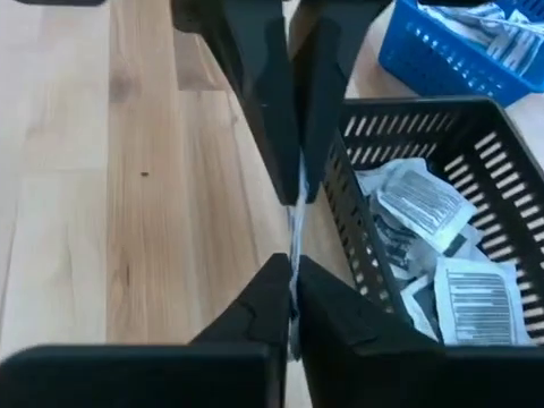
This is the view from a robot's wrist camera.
| L/R of the packets seen at (425, 204) w.r.t. gripper | Right. |
| the packets seen at (425, 204) depth along approach from fingertips | 94 mm. |
